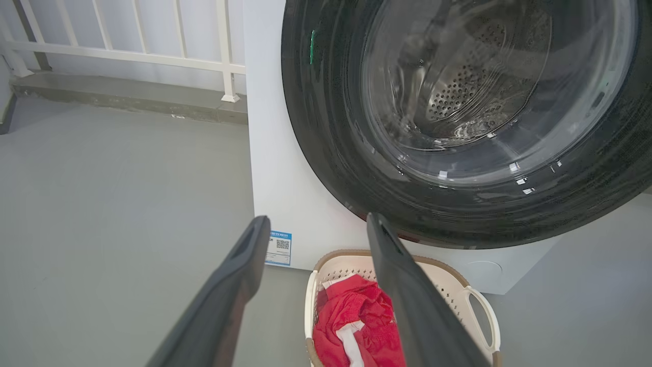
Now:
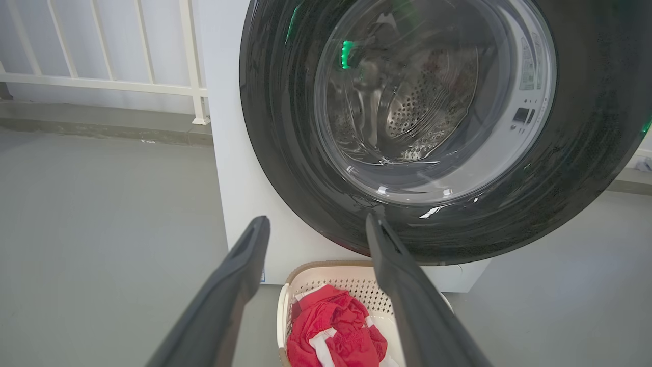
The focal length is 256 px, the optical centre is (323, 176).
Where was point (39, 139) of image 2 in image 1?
[75, 110]
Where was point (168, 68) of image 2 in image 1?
[200, 42]
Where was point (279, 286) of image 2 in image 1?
[308, 272]
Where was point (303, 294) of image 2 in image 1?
[331, 283]
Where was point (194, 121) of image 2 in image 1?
[224, 98]
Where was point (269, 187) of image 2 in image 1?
[302, 168]
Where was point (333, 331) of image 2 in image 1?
[361, 324]
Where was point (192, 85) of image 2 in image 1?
[223, 61]
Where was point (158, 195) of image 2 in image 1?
[187, 171]
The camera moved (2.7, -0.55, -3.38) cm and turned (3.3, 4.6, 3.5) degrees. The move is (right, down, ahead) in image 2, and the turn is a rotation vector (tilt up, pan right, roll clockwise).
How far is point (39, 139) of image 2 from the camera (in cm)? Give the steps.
In image 1: (75, 110)
Lens distortion: too large to triangulate
Estimated depth ≈ 107.0 cm
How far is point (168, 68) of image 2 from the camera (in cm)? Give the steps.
In image 1: (200, 42)
Lens distortion: small
With the camera's turn undone = (200, 42) rotated by (-3.3, -4.6, -3.5) degrees = (170, 63)
Shift in y = 63 - 68 = -5 px, too small to triangulate
Estimated depth ≈ 106.0 cm
